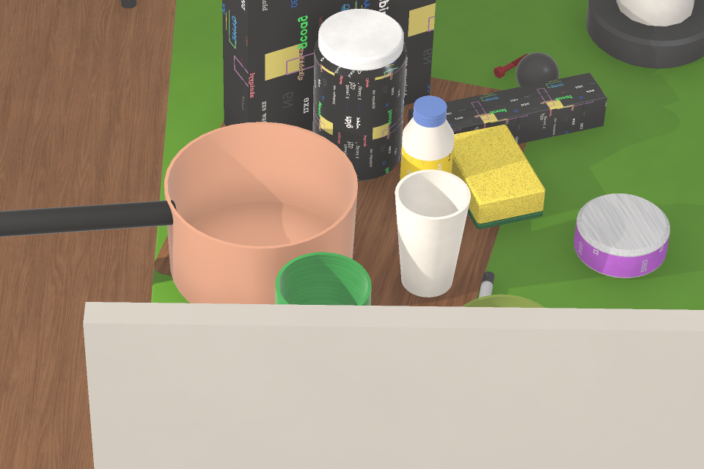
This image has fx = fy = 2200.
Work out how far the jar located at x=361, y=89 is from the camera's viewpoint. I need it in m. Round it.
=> 2.0m
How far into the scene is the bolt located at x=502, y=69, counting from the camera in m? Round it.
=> 2.2m
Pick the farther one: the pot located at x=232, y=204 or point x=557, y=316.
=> The pot located at x=232, y=204
